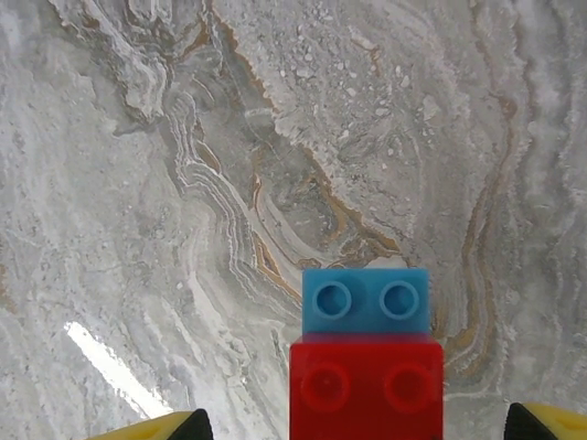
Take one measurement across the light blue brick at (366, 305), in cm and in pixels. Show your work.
Physical size: about 1.5 cm
Endpoints: (366, 269), (366, 332)
Apparent size = 332 - 269 = 63 px
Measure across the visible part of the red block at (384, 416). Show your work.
Physical size: about 3.4 cm
Endpoints: (290, 416), (441, 416)
Apparent size = 441 - 290 = 151 px
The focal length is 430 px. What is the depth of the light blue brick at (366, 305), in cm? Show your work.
Distance from the camera = focal length * physical size / apparent size = 430 * 1.5 / 63 = 10.2 cm
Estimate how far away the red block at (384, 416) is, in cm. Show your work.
Distance from the camera = focal length * physical size / apparent size = 430 * 3.4 / 151 = 9.7 cm
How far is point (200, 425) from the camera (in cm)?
9.0
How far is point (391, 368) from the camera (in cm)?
9.5
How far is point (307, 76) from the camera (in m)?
0.189
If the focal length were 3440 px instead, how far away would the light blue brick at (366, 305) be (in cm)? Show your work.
Distance from the camera = focal length * physical size / apparent size = 3440 * 1.5 / 63 = 81.9 cm
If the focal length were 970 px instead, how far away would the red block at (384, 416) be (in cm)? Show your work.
Distance from the camera = focal length * physical size / apparent size = 970 * 3.4 / 151 = 21.8 cm
